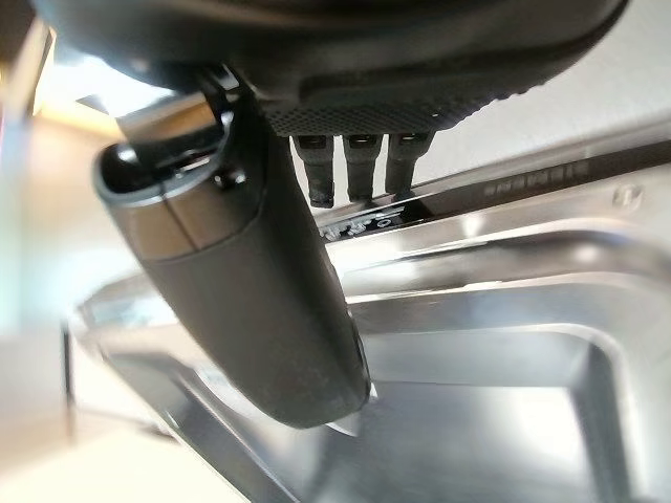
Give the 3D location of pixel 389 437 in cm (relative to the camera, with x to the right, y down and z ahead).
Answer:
(4.2, 13.7, 24.7)

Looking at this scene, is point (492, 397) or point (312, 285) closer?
point (312, 285)

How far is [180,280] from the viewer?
0.189 feet

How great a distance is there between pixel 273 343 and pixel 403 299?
0.222 ft

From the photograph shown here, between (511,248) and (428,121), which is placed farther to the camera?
(511,248)

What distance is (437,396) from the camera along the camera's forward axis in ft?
0.722

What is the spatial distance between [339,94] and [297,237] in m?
0.027

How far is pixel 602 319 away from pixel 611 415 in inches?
3.07

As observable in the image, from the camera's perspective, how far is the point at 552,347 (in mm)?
137

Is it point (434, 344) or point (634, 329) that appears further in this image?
point (434, 344)

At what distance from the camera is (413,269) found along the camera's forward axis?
127 mm

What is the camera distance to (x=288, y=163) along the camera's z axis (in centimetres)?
6.1

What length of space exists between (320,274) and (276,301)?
1.2 cm

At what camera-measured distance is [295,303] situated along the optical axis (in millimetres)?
66

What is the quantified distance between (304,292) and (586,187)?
10.4 cm

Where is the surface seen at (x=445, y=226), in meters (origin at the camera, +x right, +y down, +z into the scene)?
(0.044, -0.014, 0.126)

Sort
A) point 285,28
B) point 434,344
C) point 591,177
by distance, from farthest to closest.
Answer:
point 434,344
point 591,177
point 285,28

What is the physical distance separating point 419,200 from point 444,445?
0.193m

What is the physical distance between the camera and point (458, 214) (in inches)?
4.99

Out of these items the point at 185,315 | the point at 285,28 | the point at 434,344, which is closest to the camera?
the point at 285,28

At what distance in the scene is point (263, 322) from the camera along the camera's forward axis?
0.216 ft

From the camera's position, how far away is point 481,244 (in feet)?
0.391

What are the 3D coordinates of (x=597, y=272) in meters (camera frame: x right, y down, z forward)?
(0.086, 0.004, 0.104)
